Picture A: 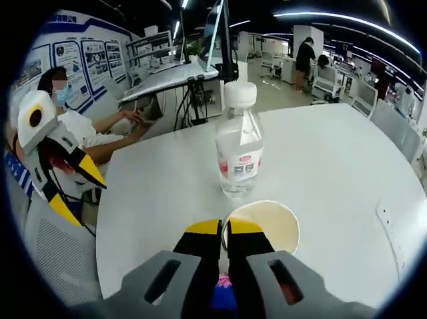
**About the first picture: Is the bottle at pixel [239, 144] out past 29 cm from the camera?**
No.

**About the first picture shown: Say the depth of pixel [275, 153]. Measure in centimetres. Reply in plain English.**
About 29.8 cm from the camera.

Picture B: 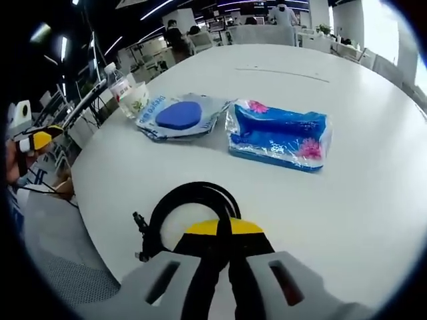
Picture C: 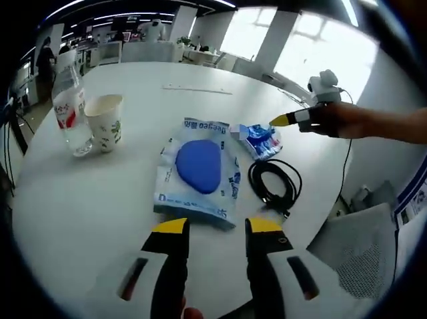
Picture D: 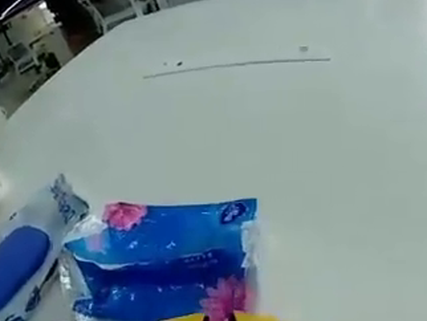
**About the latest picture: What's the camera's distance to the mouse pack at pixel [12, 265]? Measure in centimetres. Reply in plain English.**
It's roughly 20.6 cm from the lens.

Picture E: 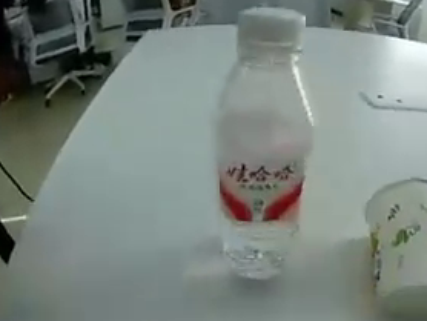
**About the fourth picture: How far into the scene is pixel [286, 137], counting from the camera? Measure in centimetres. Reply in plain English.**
24.8 cm, roughly.

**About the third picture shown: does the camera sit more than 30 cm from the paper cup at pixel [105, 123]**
No.

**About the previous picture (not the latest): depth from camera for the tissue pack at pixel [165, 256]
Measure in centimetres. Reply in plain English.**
16.2 cm, roughly.

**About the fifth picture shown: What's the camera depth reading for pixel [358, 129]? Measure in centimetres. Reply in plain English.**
39.6 cm or so.

